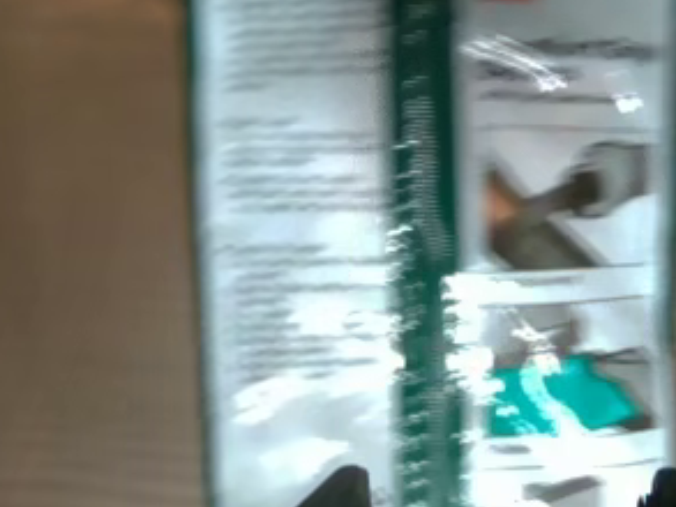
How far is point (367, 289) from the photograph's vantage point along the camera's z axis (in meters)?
0.204

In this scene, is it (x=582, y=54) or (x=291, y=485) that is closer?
(x=582, y=54)

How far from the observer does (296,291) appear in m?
0.208

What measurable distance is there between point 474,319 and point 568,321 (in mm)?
26

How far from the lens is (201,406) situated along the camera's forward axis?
0.743 ft

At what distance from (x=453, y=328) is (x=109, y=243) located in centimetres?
9.8

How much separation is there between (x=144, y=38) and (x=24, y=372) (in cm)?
9.9

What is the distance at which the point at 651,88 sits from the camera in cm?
19.4

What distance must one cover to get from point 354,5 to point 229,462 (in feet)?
0.420

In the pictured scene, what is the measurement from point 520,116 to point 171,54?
97 mm

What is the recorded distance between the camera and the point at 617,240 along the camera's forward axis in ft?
0.649

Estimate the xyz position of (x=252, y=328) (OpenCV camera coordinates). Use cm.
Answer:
(-2.2, 2.0, 21.2)

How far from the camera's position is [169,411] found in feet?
0.748

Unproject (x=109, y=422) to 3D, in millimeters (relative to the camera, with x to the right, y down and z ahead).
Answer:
(-63, 48, 230)

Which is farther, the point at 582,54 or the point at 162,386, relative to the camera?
the point at 162,386

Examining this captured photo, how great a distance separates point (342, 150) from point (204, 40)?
0.156ft

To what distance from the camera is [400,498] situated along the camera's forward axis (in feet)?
0.686

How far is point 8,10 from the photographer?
222 millimetres

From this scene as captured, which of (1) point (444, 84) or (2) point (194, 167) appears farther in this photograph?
(2) point (194, 167)

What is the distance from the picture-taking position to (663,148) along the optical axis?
198mm

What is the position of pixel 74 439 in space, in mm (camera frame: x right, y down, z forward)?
(-72, 52, 232)
